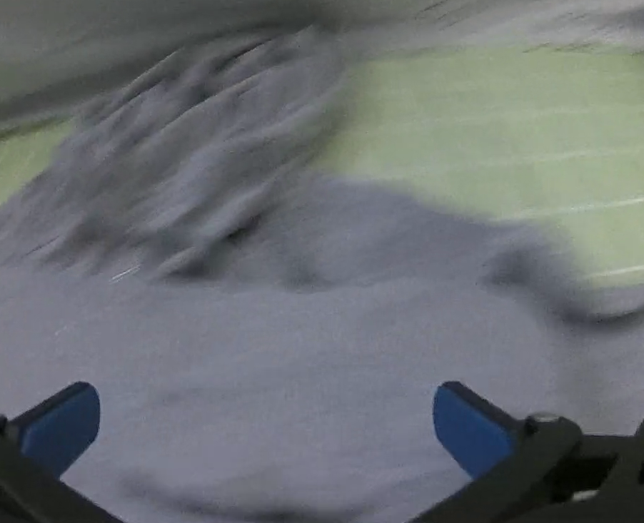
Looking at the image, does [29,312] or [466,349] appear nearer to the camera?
[466,349]

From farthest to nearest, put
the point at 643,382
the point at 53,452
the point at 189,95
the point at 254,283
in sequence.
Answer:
the point at 189,95 → the point at 254,283 → the point at 643,382 → the point at 53,452

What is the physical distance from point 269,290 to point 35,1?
1.055 feet

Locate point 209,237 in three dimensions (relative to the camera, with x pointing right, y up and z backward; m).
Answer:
(-0.057, 0.012, -0.265)

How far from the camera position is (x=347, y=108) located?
14.47 inches

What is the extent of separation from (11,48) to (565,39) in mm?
482

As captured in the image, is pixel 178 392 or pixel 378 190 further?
pixel 378 190

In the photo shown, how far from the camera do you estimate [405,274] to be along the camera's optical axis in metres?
0.24

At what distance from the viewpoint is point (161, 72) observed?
0.38m

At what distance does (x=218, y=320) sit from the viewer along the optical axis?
24.6 cm

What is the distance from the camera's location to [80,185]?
29.4 cm

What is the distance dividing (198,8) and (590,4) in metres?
0.34

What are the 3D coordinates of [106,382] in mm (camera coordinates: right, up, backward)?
(-100, -57, -231)

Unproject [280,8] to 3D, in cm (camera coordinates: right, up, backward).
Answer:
(-3.1, 20.6, -39.7)

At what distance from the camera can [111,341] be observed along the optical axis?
24.6 centimetres

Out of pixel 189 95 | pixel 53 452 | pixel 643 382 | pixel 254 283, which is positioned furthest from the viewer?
pixel 189 95

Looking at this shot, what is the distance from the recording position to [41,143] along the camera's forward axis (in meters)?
0.41

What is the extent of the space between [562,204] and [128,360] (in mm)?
244

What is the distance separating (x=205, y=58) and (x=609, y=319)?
0.33 metres

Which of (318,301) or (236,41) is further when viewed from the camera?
(236,41)

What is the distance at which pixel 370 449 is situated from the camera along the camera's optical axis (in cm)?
18.5

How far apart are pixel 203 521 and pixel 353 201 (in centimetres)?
17.0

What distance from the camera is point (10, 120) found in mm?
438
